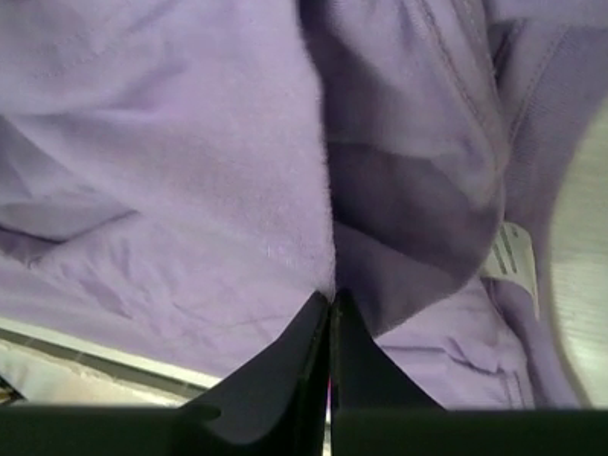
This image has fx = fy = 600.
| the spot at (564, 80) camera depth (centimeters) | 12.9 |
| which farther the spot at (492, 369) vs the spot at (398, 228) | spot at (492, 369) |
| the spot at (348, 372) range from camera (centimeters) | 9.0 |
